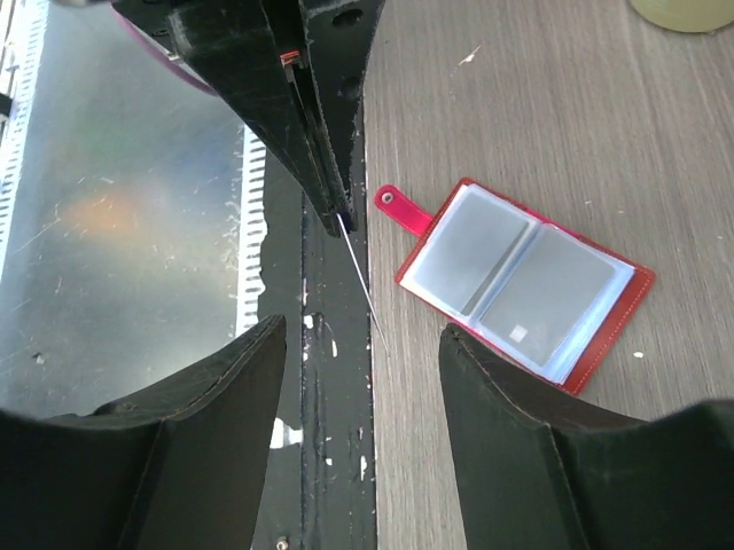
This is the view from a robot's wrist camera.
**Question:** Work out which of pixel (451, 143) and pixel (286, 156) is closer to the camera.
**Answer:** pixel (286, 156)

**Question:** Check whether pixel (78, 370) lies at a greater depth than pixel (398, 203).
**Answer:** yes

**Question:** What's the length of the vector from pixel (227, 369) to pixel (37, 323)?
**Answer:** 0.522 metres

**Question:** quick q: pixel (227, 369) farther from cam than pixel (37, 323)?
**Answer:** no

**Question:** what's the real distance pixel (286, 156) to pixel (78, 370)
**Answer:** 0.429 metres

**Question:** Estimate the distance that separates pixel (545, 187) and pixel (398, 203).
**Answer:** 0.114 metres

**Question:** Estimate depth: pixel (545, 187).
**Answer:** 0.344 metres

